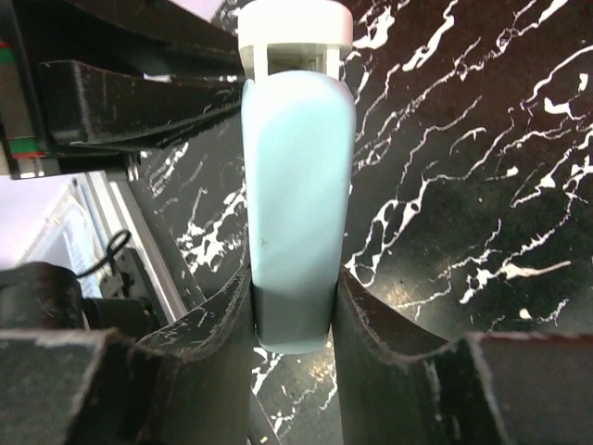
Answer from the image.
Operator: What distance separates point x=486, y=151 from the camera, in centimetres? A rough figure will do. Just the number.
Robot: 25
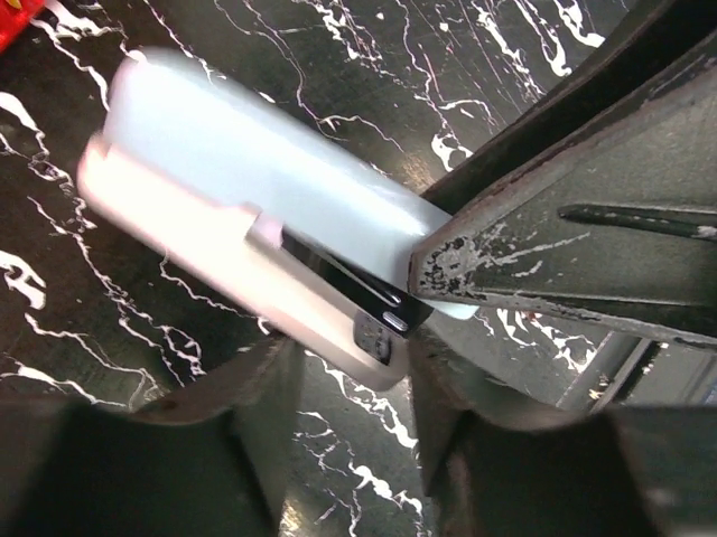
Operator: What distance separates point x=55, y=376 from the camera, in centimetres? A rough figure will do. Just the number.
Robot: 22
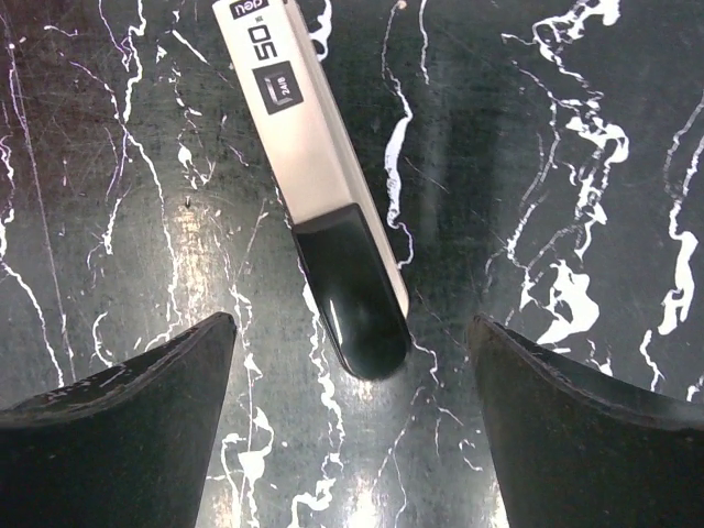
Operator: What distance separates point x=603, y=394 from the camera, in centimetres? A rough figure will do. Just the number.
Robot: 8
